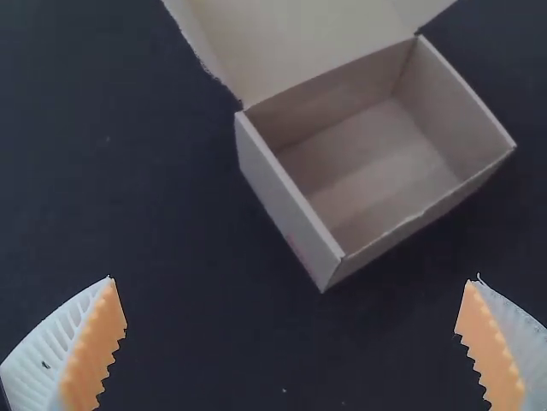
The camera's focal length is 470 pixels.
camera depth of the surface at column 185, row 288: 0.36 m
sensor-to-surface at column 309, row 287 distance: 0.37 m
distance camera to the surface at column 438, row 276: 0.38 m
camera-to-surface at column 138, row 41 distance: 0.45 m
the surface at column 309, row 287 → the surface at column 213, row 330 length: 0.08 m
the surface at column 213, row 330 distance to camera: 0.35 m
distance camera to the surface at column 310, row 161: 0.41 m
